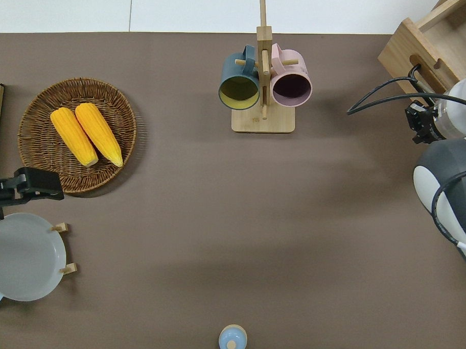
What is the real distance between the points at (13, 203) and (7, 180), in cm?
3.7
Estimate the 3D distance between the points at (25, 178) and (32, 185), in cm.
1.1
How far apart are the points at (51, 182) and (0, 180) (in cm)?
5.7
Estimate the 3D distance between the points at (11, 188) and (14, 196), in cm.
2.2
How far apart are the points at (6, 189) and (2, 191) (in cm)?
0.8
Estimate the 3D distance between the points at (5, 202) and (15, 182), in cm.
3.5
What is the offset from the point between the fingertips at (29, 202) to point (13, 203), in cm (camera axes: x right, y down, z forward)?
3.1, -0.7, -7.4
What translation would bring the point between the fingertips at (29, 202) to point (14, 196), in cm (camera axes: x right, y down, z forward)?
3.2, -1.5, -7.4
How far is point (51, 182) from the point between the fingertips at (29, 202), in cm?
8.6
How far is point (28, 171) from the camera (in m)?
0.430
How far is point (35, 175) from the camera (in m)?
0.438
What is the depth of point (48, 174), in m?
0.462
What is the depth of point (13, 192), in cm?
43.2
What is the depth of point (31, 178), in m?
0.431
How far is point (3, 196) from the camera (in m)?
0.428
